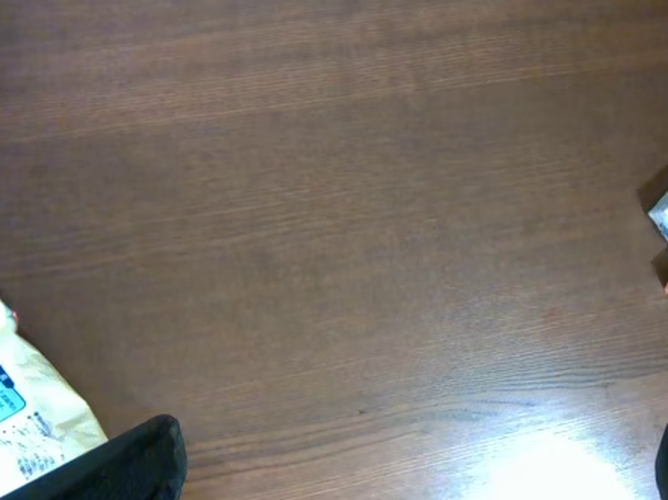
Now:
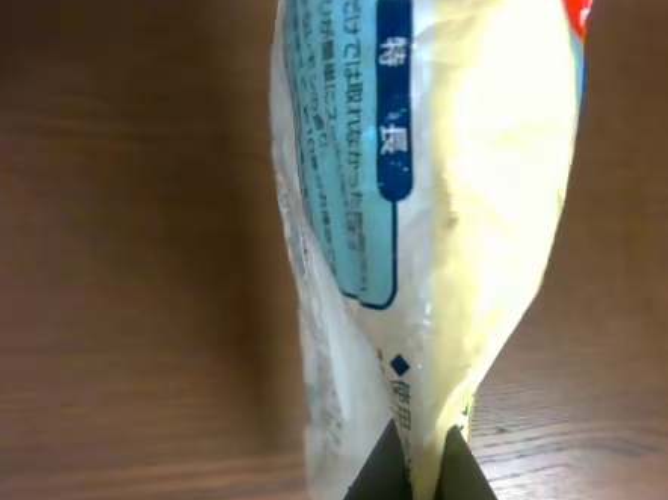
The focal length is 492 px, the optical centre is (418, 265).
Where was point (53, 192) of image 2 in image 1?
[62, 308]
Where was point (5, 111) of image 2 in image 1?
[31, 269]
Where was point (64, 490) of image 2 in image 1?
hidden
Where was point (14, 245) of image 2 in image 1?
[47, 341]
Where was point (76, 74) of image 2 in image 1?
[64, 240]
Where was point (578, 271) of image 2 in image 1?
[406, 297]
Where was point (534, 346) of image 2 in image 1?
[379, 353]
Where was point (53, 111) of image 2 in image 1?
[55, 263]
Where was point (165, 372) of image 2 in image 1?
[138, 400]
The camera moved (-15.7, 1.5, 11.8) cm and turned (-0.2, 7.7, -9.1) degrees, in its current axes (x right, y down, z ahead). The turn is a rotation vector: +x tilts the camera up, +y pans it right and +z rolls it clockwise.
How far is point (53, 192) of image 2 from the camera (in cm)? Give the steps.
Same point in image 1: (62, 308)
Lens distortion: small
Without the rotation = (62, 308) rotated by (0.2, -7.7, 9.1) degrees = (-53, 242)
Disparity in x = -53 − 53 = -106 px
Pixels from centre = -53 − 418 = -471 px
Depth = (focal length × move right − pixels from centre × move ahead) ÷ disparity = (492 × (-15.7) − (-471) × 11.8) ÷ (-106) = (-7724.4 − (-5557.8)) ÷ (-106) = -2166.6 ÷ (-106) = 20.4 cm
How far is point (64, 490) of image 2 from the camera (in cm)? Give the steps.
Same point in image 1: hidden, so can't triangulate
Estimated depth ≈ 19.9 cm
